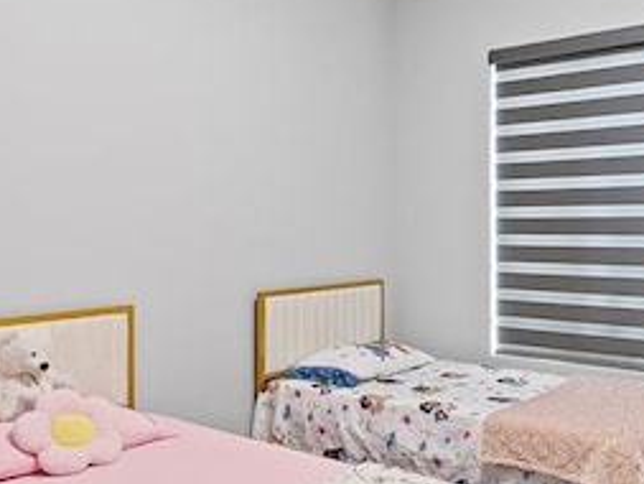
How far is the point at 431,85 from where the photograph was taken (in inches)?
184

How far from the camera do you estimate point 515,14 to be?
13.9ft

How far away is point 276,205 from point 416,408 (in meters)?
1.38

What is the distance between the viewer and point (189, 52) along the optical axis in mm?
3756

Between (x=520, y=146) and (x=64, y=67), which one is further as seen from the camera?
(x=520, y=146)

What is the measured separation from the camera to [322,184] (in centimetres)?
444

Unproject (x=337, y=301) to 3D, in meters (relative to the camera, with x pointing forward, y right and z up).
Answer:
(4.47, 0.11, -0.33)

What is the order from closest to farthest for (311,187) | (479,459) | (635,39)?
1. (479,459)
2. (635,39)
3. (311,187)

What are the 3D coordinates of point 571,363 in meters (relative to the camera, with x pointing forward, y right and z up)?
(4.12, 1.38, -0.66)

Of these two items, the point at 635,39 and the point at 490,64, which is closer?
the point at 635,39

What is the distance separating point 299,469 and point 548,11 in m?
2.84

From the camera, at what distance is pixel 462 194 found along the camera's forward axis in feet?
14.9

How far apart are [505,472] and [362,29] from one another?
277 centimetres

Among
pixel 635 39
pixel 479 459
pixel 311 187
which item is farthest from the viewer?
pixel 311 187

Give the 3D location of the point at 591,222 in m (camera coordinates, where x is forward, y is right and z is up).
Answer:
(3.99, 1.47, 0.10)

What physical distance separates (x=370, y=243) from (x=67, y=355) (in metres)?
2.00

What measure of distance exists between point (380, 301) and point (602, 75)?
1.92m

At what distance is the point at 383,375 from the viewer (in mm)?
3975

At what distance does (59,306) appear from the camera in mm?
3365

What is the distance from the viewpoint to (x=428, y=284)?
4.74 meters

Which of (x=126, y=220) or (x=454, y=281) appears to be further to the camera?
(x=454, y=281)

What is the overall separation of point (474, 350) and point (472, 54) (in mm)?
1769

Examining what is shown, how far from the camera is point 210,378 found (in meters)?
3.92
